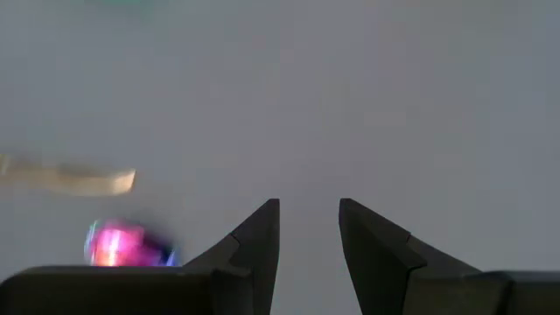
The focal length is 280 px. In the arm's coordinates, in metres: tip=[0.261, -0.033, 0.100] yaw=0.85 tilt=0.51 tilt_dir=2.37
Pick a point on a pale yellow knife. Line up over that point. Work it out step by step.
Pale yellow knife: at (76, 180)
Going straight down, the gripper lands at: (292, 207)
Error right in the picture ≈ -0.172 m
Error up in the picture ≈ 0.021 m
Picture right, in the arm's axes = (cos(yaw), sin(yaw)) = (cos(0.85), sin(0.85)) = (0.660, 0.751)
Picture up, in the arm's axes = (-sin(yaw), cos(yaw)) = (-0.751, 0.660)
Move = error right × picture right + error up × picture up = -0.172 × (0.660, 0.751) + 0.021 × (-0.751, 0.660) = (-0.129, -0.115) m
Target = tip + move = (0.261, -0.033) + (-0.129, -0.115) = (0.132, -0.148) m
Distance to move = √((-0.129)² + (-0.115)²) = 0.173 m
Lined up already (within 0.02 m)? 0.173 ≥ 0.02, so no
